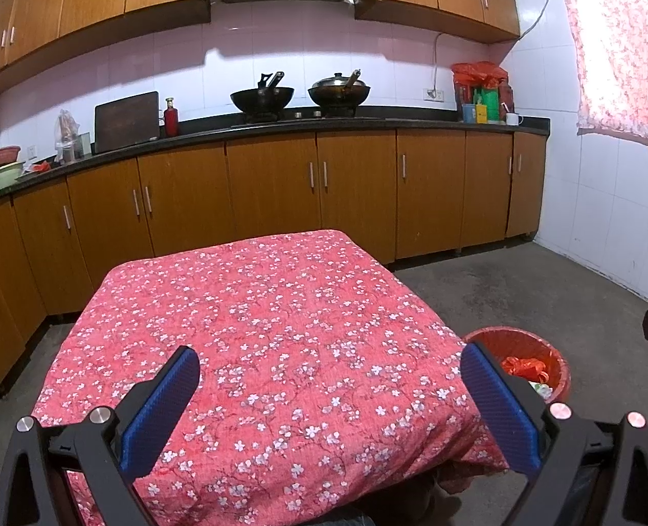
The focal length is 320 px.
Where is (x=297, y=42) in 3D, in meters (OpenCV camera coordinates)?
(-0.162, -1.295, 1.518)

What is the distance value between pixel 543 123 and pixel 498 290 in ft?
3.964

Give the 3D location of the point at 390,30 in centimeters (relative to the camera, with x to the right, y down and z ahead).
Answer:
(42.7, -151.1, 160.6)

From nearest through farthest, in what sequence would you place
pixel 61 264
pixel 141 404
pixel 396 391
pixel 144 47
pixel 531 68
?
1. pixel 141 404
2. pixel 396 391
3. pixel 61 264
4. pixel 144 47
5. pixel 531 68

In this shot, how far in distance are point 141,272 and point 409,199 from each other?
123.8 cm

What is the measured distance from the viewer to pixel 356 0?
1.439 m

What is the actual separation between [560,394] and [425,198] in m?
1.178

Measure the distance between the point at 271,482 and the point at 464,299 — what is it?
1.294m

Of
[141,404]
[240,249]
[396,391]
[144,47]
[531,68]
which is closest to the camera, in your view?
[141,404]

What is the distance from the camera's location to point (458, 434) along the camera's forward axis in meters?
0.263

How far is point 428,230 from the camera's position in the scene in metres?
1.566

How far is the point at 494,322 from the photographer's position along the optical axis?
3.725 ft

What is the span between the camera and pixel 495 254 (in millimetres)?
1712

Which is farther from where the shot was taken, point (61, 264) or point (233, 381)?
point (61, 264)

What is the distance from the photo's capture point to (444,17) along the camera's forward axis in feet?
4.546

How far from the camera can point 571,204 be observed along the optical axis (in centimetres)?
149.6

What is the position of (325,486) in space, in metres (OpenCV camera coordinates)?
(0.000, 0.191, 0.220)

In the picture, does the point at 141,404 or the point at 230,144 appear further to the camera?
the point at 230,144

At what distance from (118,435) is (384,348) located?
12.41 inches

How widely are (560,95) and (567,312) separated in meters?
1.345

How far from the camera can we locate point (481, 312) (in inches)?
47.83

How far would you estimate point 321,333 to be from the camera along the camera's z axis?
38.1 centimetres

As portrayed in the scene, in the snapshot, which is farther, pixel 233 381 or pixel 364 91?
pixel 364 91
